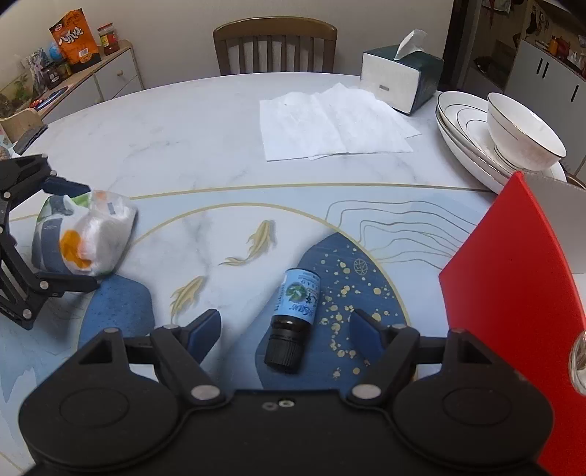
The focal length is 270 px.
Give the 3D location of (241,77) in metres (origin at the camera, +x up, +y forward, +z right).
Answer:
(0.294, 0.393, -0.079)

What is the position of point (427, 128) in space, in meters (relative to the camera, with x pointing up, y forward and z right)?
(0.162, 0.304, 0.186)

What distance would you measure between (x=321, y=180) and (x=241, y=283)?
0.121 metres

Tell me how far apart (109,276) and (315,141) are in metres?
0.240

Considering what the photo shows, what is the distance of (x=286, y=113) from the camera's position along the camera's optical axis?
309 mm

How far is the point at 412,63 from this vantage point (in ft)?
0.878

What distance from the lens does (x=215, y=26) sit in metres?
0.742

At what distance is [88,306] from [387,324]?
0.747 feet

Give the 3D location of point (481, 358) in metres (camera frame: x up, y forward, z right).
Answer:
(-0.034, 0.065, 0.061)

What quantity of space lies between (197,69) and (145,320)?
1.097 meters

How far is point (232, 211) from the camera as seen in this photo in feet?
0.738

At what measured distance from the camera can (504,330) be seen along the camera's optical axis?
104mm

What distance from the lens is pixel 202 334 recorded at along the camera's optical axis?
111mm

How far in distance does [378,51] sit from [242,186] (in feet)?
0.938

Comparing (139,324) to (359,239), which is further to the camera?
(359,239)

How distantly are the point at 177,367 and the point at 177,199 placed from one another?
0.200 m

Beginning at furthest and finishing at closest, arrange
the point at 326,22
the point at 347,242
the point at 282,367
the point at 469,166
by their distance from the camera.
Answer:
1. the point at 326,22
2. the point at 469,166
3. the point at 347,242
4. the point at 282,367

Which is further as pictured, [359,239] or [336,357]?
[359,239]

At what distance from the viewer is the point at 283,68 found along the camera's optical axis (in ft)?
2.922

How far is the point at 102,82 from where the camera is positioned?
622mm

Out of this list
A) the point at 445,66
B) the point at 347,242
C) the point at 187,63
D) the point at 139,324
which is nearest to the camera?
the point at 139,324

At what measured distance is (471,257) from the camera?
0.143m
